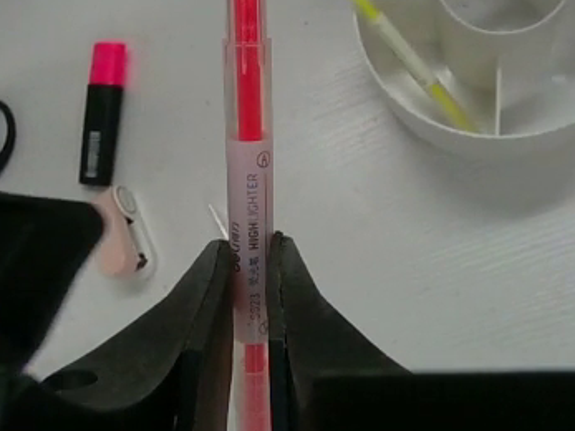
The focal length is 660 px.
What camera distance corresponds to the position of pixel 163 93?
1.533 feet

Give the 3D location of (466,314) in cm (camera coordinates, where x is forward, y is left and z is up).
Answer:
(40.1, -10.8, -5.9)

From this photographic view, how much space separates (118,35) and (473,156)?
10.90 inches

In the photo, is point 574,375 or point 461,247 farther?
point 461,247

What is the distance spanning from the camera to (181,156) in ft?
1.506

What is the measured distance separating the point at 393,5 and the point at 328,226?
0.150m

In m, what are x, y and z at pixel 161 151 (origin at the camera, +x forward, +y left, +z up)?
(0.463, 0.090, 0.046)

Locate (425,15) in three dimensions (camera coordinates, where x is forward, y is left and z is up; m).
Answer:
(0.347, -0.074, 0.108)

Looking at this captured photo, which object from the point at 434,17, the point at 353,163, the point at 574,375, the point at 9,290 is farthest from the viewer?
the point at 353,163

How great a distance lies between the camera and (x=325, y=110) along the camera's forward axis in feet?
1.430

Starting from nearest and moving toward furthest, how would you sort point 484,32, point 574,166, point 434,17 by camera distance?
point 484,32, point 434,17, point 574,166

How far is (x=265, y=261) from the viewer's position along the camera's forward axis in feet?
0.423

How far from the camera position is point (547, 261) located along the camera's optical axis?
39.2 centimetres

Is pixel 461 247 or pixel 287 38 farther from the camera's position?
pixel 287 38

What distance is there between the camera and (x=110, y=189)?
0.442 metres

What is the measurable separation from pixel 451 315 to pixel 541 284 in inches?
2.18

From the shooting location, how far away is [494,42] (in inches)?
11.87

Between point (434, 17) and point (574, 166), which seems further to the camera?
point (574, 166)

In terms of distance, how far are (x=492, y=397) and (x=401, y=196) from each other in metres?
0.390

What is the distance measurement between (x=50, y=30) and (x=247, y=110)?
42.7 cm

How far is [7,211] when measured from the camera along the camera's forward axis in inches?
8.18

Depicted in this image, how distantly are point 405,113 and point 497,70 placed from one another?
0.051m

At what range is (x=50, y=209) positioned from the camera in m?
0.223
